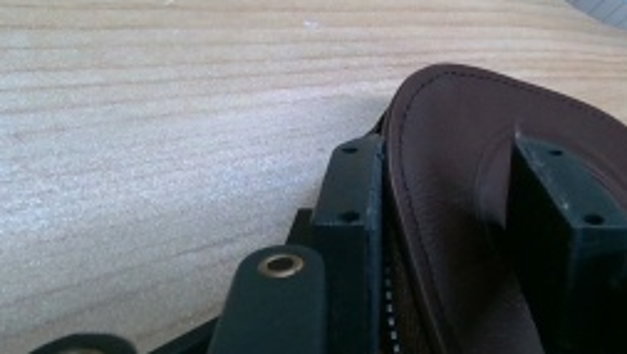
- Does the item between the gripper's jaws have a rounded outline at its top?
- Yes, its top edge is rounded.
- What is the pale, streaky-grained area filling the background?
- A wooden surface
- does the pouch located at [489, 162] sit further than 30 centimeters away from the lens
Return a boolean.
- false
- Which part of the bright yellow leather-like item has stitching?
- It's dark brown, not yellow; the stitching follows its edge
